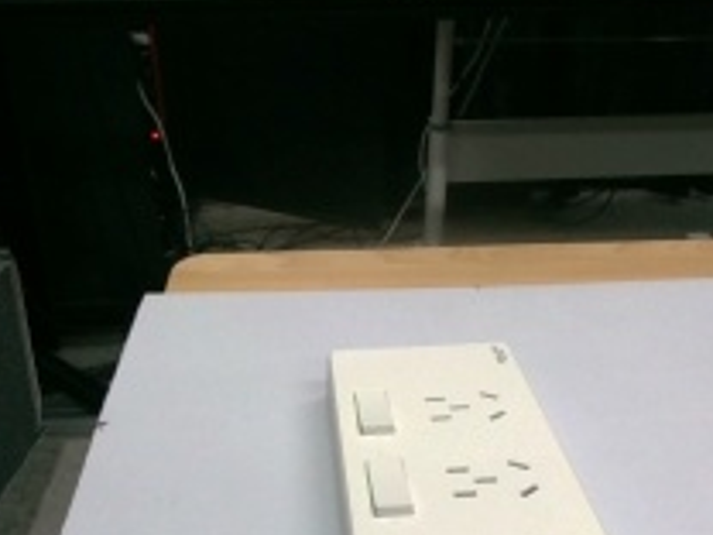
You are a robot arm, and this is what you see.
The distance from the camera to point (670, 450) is 32.4 cm.
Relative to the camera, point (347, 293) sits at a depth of 45.7 cm.
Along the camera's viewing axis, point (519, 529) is 25.1 cm out.
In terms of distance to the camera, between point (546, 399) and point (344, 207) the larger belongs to point (344, 207).
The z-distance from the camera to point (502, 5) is 110.1 cm.
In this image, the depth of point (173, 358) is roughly 38.9 cm.
